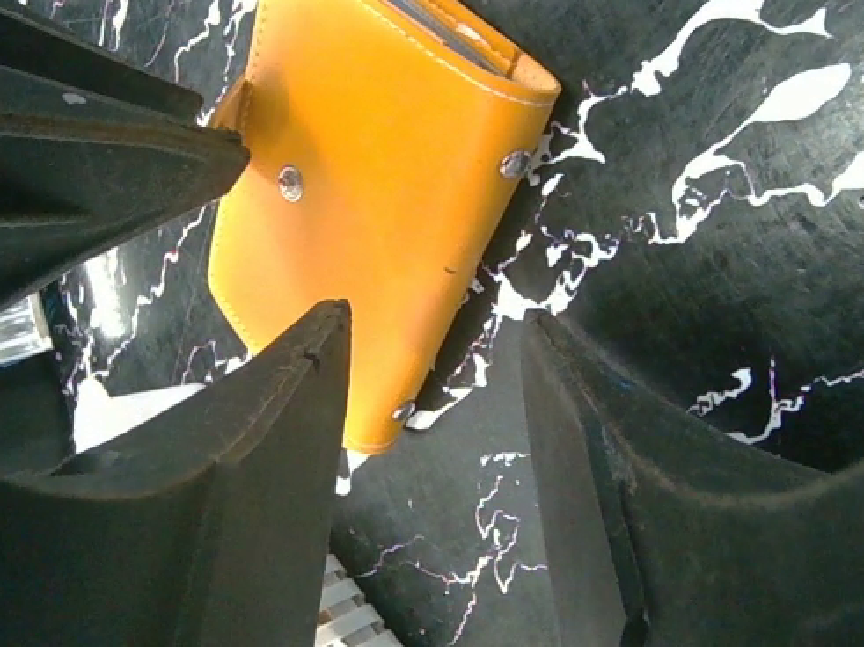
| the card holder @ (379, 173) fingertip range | 3.6 cm |
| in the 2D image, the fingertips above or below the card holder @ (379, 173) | below |
